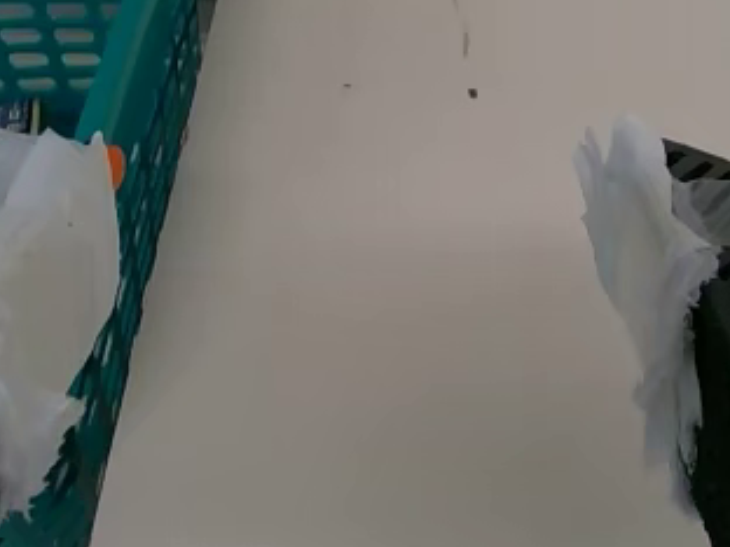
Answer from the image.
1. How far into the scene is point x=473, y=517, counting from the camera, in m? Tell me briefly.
Point x=473, y=517 appears at a camera distance of 0.300 metres.
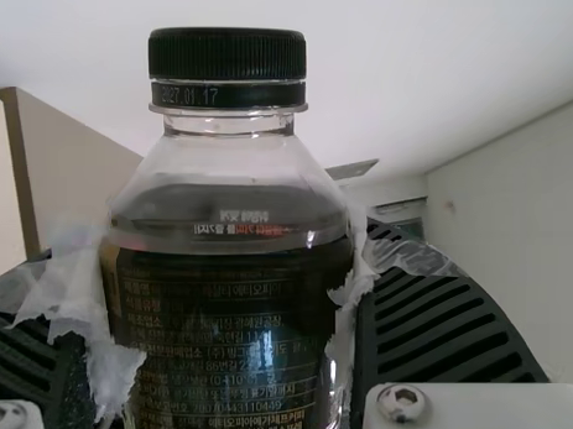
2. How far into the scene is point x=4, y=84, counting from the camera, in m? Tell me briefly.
Point x=4, y=84 appears at a camera distance of 0.733 metres.
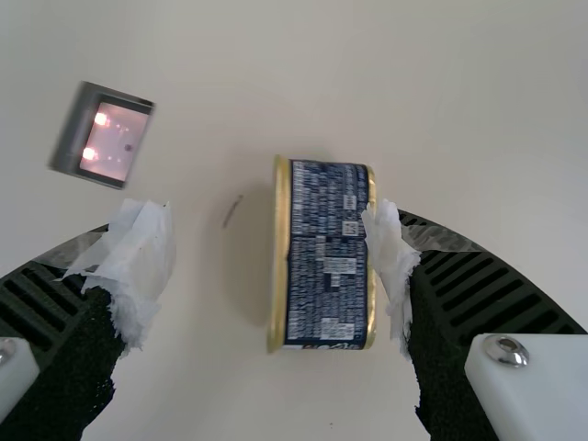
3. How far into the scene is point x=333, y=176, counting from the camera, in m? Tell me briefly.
Point x=333, y=176 appears at a camera distance of 0.175 metres.
